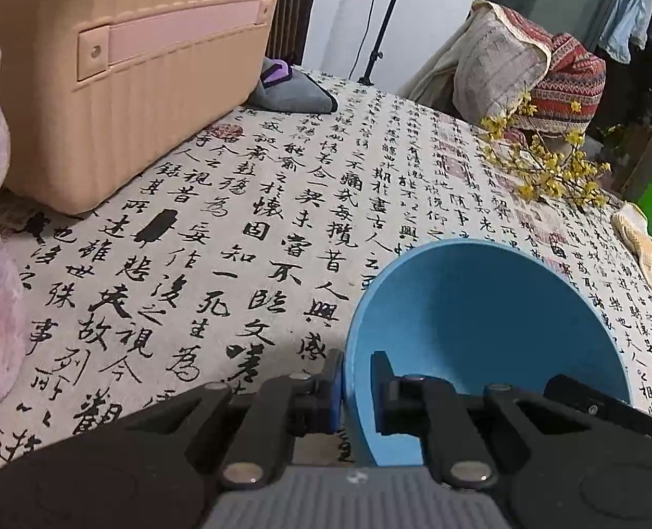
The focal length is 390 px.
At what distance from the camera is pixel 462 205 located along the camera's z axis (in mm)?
405

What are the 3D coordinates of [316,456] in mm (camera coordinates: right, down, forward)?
(-6, 96, 179)

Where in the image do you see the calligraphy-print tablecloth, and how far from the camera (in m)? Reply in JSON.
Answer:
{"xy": [310, 208], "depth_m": 0.327}

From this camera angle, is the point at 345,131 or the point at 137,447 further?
the point at 345,131

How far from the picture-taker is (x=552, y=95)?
3.087 feet

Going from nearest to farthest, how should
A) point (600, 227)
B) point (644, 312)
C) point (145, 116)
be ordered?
point (145, 116) < point (644, 312) < point (600, 227)

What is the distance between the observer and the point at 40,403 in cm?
15.3

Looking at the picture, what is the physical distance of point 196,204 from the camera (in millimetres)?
295

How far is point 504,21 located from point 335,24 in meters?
0.938

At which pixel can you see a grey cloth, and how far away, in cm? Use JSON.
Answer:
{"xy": [294, 94], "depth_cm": 47.5}

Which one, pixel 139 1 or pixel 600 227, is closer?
pixel 139 1

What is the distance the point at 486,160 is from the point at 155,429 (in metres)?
0.566

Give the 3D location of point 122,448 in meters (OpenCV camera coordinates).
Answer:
(-0.039, 0.035, 0.061)

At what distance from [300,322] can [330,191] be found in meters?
0.155

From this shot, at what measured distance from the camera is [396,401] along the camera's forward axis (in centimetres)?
9.8

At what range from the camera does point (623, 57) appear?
180.7 cm

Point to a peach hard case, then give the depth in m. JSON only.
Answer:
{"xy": [127, 63], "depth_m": 0.204}

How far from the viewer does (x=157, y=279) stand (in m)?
0.234

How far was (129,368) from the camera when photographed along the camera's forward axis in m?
0.186

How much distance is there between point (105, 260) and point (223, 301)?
0.088 meters
